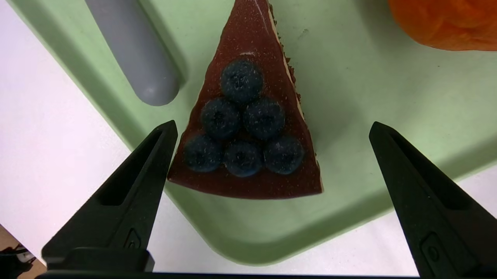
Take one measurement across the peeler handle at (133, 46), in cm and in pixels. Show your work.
Actual size ≈ 2.5 cm
Edges: (114, 58), (158, 33)
Size in pixels = √((158 − 114)² + (58 − 33)²) = 51 px
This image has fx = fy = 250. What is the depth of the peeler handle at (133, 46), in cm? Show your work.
Depth = focal length × actual size / size in pixels = 250 × 2.5 / 51 = 12.3 cm
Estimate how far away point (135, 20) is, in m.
0.122
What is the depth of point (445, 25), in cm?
8.9
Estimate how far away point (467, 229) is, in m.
0.071
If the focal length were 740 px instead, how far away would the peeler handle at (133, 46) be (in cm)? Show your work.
Depth = focal length × actual size / size in pixels = 740 × 2.5 / 51 = 36.3 cm
